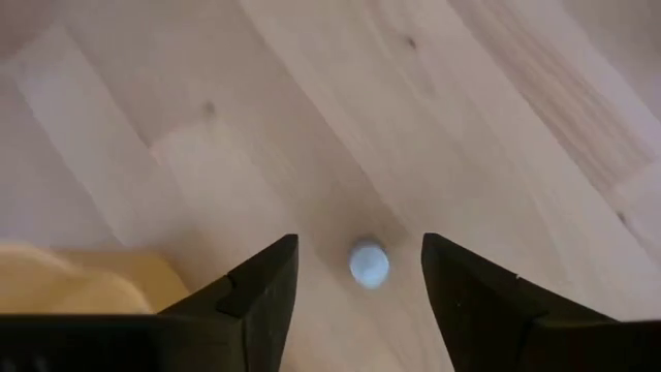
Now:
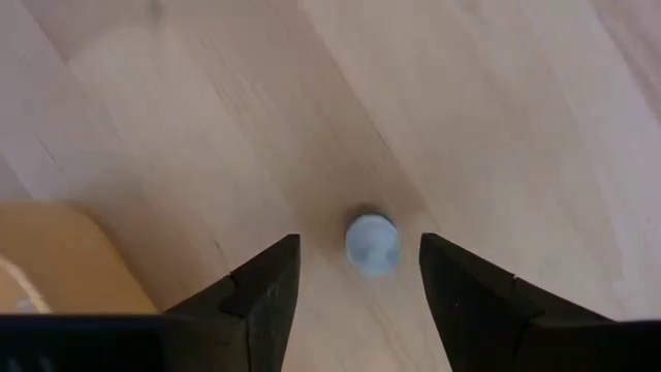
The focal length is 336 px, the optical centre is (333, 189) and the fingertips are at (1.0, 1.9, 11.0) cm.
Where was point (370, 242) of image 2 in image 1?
[365, 261]
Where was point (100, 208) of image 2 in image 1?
[172, 251]
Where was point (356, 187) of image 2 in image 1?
[354, 222]
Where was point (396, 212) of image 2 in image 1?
[385, 239]
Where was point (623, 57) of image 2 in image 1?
[538, 115]
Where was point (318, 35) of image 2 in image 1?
[318, 110]
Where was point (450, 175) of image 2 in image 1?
[424, 208]
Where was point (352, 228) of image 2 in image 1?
[353, 254]
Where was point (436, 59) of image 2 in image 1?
[403, 121]
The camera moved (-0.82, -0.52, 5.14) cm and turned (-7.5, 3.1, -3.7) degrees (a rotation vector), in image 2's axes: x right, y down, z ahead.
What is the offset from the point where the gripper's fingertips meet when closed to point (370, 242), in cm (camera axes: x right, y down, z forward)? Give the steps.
Same point in image 1: (365, 261)
Lens distortion: small
Corrected for the turn = (365, 261) rotated by (7.5, -3.1, 3.7) degrees = (343, 217)
Parallax in x = 343 - 370 = -27 px
Pixels from centre = 343 - 333 = 10 px
Depth = (focal length * move right - pixels from centre * move ahead) / parallax = (336 * (-0.82) - 10 * 5.14) / (-27) = (-275.52 - 51.4) / (-27) = -326.92 / (-27) = 12.1 cm
Right of the camera = (x - centre x) * depth / focal length = (370 - 333) * 12.1 / 336 = 1.3 cm
Down from the camera = (y - centre y) * depth / focal length = (242 - 189) * 12.1 / 336 = 1.9 cm
Offset = (right, down, depth) - fingertips = (1.3, 1.9, 12.1) - (1.0, 1.9, 11.0) = (0.3, 0.0, 1.1) cm
Between the fingers? maybe
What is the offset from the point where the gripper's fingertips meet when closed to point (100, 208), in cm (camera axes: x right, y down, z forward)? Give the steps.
Same point in image 1: (172, 251)
Lens distortion: small
Corrected for the turn = (172, 251) rotated by (7.5, -3.1, 3.7) degrees = (149, 196)
Parallax in x = 149 - 100 = 49 px
Pixels from centre = 149 - 333 = -184 px
Depth = (focal length * move right - pixels from centre * move ahead) / parallax = (336 * (-0.82) - (-184) * 5.14) / 49 = (-275.52 - (-945.76)) / 49 = 670.24 / 49 = 13.7 cm
Right of the camera = (x - centre x) * depth / focal length = (100 - 333) * 13.7 / 336 = -9.5 cm
Down from the camera = (y - centre y) * depth / focal length = (208 - 189) * 13.7 / 336 = 0.8 cm
Offset = (right, down, depth) - fingertips = (-9.5, 0.8, 13.7) - (1.0, 1.9, 11.0) = (-10.5, -1.1, 2.7) cm
Between the fingers? no
